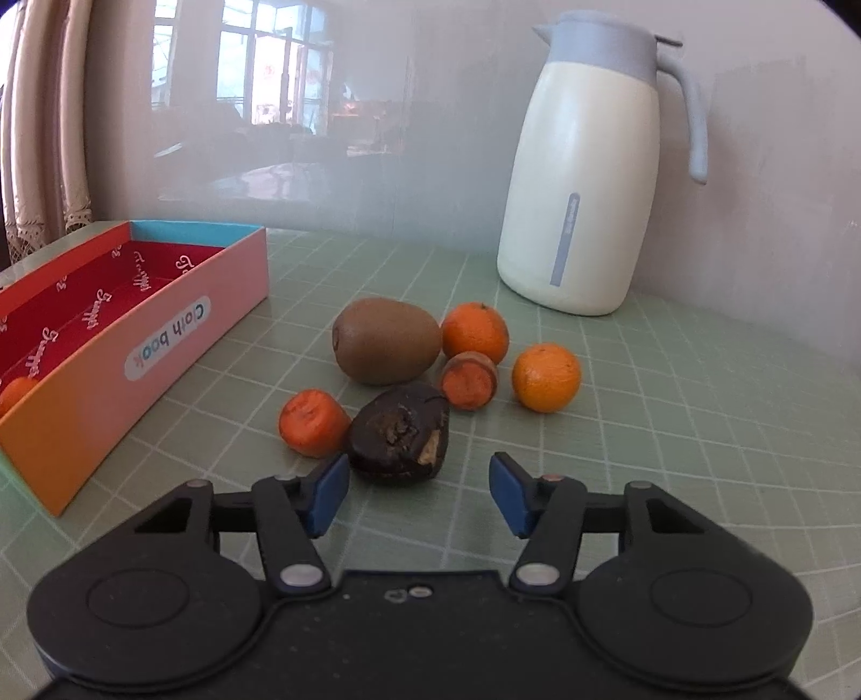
Does the dark shrivelled fruit seen at (400, 433) span less than 30 millimeters in width?
no
What is the camera-frame offset (left/right, up/down, forward/back) of the kiwi seen at (386, 341) relative to the dark shrivelled fruit seen at (400, 433)?
9 millimeters left; 40 millimeters up; 43 millimeters forward
